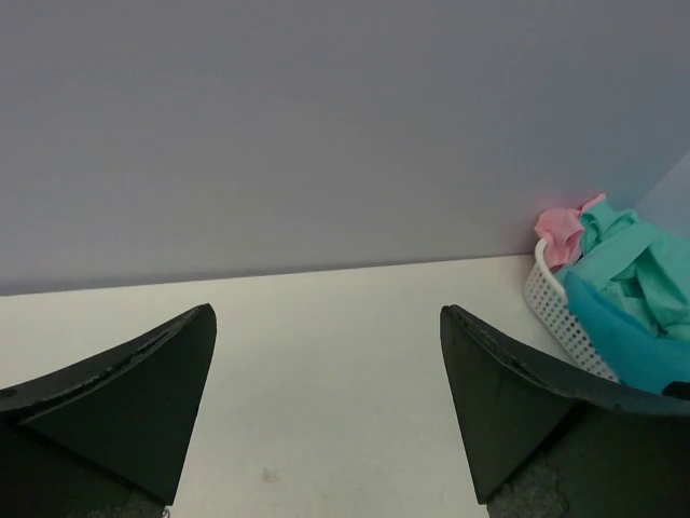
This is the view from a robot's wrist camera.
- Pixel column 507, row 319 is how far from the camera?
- 64.1 centimeters.
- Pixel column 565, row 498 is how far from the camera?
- 6.9 centimeters.
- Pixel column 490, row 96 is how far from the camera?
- 45.1 centimeters.
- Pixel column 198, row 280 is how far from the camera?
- 56.7 centimeters.
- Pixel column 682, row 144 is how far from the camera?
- 61.9 centimeters.
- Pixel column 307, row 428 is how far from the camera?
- 46.8 centimeters.
